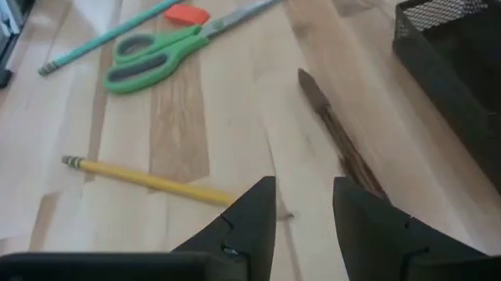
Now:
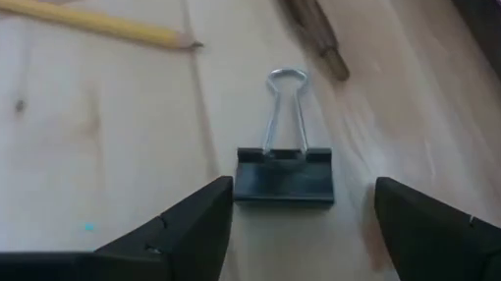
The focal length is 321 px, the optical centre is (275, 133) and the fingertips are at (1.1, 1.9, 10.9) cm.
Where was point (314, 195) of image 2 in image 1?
out of view
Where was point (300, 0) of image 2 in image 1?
[357, 169]
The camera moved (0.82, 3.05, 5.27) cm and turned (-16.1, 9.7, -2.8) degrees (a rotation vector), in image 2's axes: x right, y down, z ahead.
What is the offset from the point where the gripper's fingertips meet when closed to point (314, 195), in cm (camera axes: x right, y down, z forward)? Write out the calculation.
In image 1: out of view, so can't triangulate
Depth ≈ 10.5 cm
Right of the camera = (x − centre x) × depth / focal length = (314 − 275) × 10.5 / 321 = 1.3 cm
Down from the camera = (y − centre y) × depth / focal length = (195 − 133) × 10.5 / 321 = 2.0 cm
From the fingertips = (right, down, depth) − fingertips = (1.3, 2.0, 10.5) − (1.1, 1.9, 10.9) = (0.2, 0.1, -0.4) cm
Between the fingers? yes
